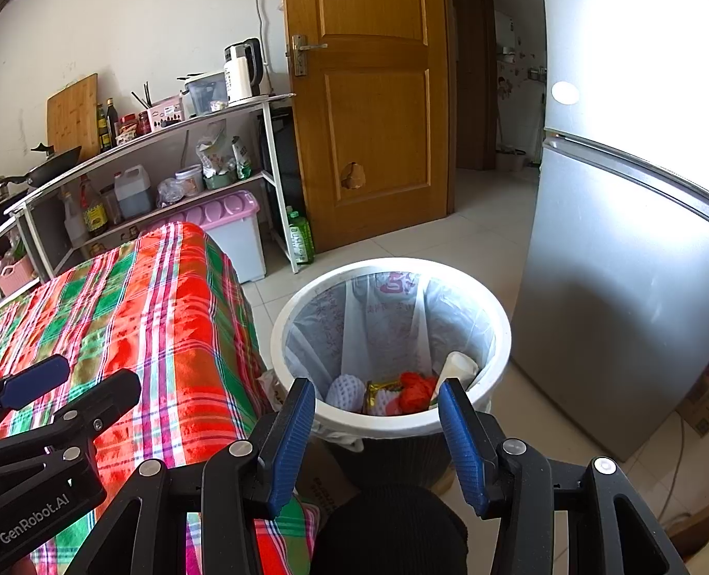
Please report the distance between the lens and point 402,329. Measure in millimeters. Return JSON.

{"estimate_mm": 437}

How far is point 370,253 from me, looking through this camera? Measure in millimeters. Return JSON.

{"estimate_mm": 1417}

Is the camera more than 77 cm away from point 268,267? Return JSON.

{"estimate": true}

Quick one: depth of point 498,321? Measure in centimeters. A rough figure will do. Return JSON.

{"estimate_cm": 29}

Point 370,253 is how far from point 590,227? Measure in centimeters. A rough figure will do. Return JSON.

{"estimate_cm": 102}

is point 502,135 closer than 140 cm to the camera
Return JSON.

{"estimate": false}

